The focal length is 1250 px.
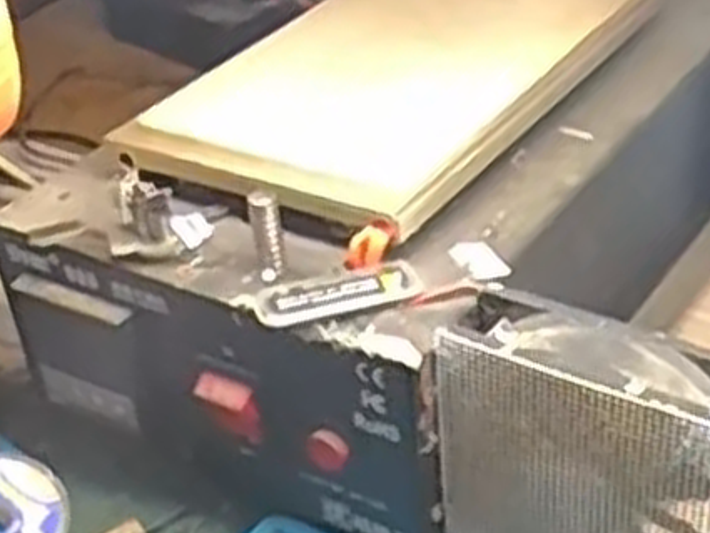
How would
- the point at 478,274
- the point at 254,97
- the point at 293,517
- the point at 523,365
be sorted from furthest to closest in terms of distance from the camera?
the point at 254,97
the point at 293,517
the point at 478,274
the point at 523,365

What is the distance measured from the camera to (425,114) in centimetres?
40.7

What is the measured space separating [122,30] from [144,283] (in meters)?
0.34

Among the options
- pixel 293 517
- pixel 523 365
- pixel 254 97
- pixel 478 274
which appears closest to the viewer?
pixel 523 365

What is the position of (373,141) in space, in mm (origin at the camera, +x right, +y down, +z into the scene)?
(6, -40, 401)

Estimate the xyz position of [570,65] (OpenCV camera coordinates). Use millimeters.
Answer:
(73, -67, 419)

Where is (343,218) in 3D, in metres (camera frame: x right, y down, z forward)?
(-0.003, -0.014, 0.372)

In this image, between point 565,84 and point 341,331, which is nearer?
point 341,331

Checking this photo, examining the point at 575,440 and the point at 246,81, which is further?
the point at 246,81

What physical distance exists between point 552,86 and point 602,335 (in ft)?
0.40

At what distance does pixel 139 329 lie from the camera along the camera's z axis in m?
0.39

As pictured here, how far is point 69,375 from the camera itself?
0.41 metres

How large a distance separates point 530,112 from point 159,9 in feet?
1.07

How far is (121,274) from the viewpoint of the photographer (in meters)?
0.38

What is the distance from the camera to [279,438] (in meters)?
0.38

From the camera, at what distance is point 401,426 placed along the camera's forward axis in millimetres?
339

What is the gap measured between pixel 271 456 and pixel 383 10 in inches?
7.10

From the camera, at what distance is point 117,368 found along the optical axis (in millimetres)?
398

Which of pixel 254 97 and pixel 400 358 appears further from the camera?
pixel 254 97

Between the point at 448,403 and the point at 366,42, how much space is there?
0.17 meters

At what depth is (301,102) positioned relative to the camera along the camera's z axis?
43.4 cm

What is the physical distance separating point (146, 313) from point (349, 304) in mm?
74

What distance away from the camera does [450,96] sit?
41.1cm
